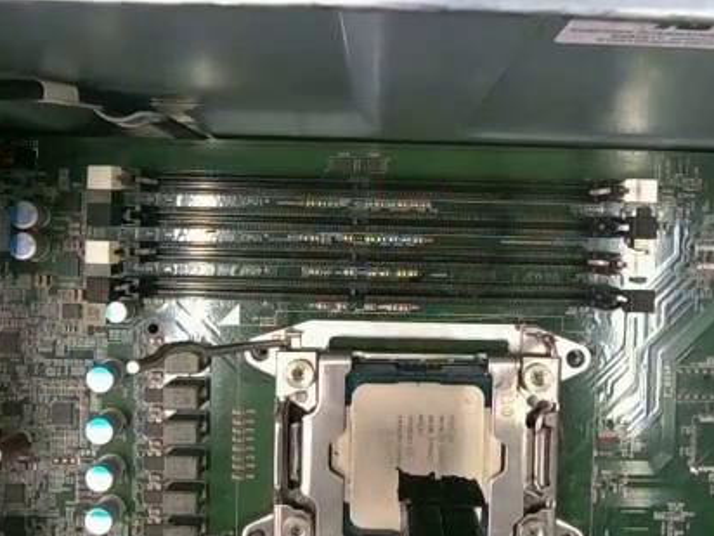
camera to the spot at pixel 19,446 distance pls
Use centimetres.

About 21.0 centimetres.

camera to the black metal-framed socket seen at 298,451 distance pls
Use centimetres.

About 20.6 centimetres.

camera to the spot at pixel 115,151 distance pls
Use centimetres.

About 20.9 centimetres.

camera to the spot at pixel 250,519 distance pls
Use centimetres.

About 21.3 centimetres.

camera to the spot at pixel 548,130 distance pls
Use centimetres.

About 17.5 centimetres.

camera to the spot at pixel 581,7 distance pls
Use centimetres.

About 5.5 centimetres.

